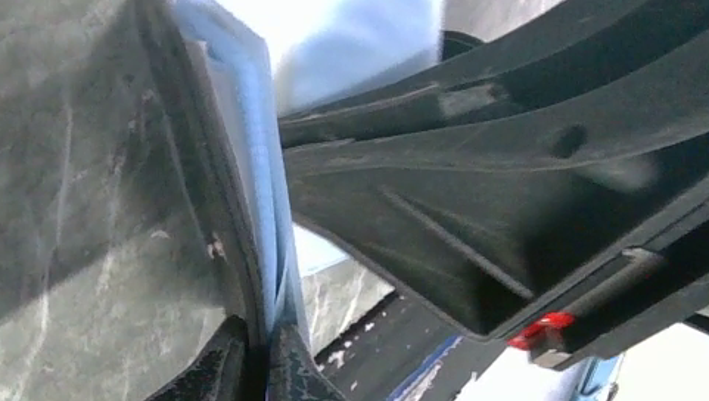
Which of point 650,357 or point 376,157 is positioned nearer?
point 376,157

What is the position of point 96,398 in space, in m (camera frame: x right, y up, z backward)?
(-0.073, -0.056, -0.169)

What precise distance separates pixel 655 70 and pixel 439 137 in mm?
45

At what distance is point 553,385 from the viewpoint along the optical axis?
603 mm

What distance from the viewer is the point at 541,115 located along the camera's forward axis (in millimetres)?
144

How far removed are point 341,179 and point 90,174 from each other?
61 millimetres

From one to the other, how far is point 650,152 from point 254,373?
9.4 centimetres

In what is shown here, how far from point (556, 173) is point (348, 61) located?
0.068m

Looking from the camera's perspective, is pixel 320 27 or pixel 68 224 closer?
pixel 68 224

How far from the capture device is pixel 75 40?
0.134 meters

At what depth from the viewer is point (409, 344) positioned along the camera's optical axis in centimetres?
31.5

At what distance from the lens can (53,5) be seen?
0.128m

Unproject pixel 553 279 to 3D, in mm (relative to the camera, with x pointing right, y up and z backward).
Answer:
(48, -20, -161)

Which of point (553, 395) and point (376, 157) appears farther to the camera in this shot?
point (553, 395)

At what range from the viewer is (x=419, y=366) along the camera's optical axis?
1.096ft

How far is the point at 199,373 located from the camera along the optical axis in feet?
0.335

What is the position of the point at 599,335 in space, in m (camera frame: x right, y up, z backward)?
(0.062, -0.034, -0.165)

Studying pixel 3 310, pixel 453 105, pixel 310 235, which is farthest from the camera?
pixel 310 235

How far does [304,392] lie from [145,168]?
3.43 inches

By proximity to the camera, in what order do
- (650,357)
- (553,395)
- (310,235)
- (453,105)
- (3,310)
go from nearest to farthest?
(3,310) → (453,105) → (310,235) → (553,395) → (650,357)

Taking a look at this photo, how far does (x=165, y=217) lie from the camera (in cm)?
16.9

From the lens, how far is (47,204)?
0.140 metres

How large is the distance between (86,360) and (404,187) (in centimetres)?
9.6
